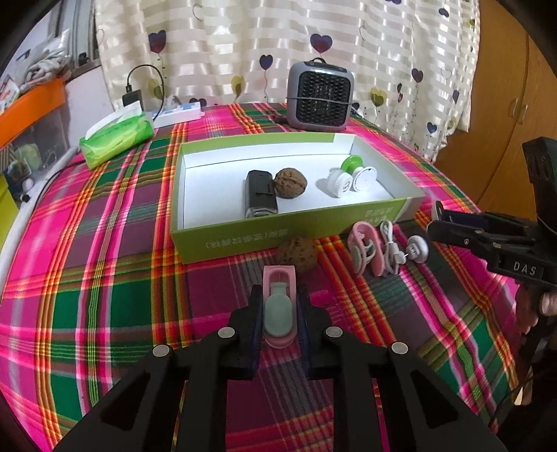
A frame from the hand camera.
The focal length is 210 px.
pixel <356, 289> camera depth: 15.0 centimetres
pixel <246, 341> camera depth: 7.5 centimetres
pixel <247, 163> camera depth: 25.1 centimetres
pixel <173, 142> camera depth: 29.4 centimetres
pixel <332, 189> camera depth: 21.2 centimetres
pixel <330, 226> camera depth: 16.8 centimetres
